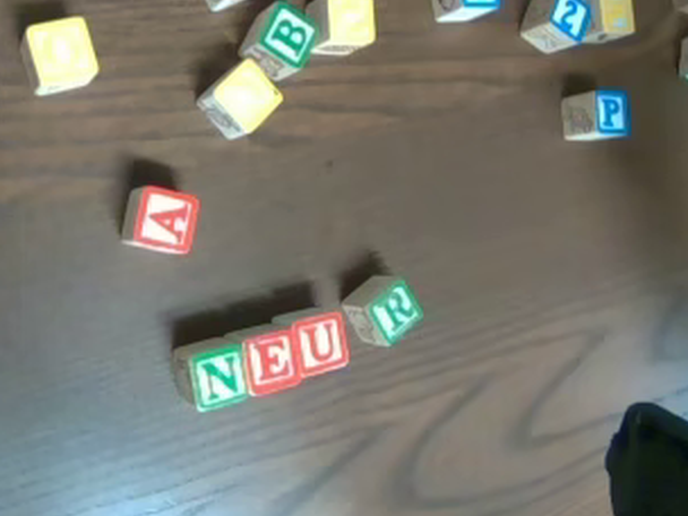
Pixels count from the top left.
Does the yellow cube located at 57,53 have a width above 2 centimeters? Return a boolean.
True
Should the yellow cube located at 57,53 be slid right or left to be centred horizontally, assuming the camera doesn't move?
right
